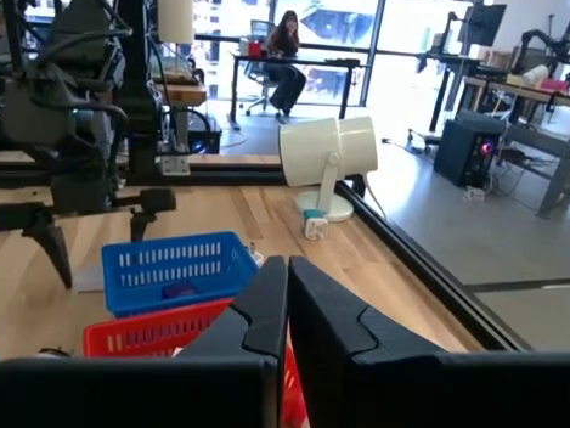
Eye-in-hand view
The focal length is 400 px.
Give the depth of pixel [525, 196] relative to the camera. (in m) Roughly 3.389 m.
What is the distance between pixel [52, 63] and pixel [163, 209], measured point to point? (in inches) About 7.2 in, straight-line.
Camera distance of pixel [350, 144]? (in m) Depth: 0.625 m.
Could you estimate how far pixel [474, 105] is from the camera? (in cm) Looks like 372.8 cm.
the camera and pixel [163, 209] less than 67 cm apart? Yes.
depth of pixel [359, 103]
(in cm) Somewhere near 450.8 cm.
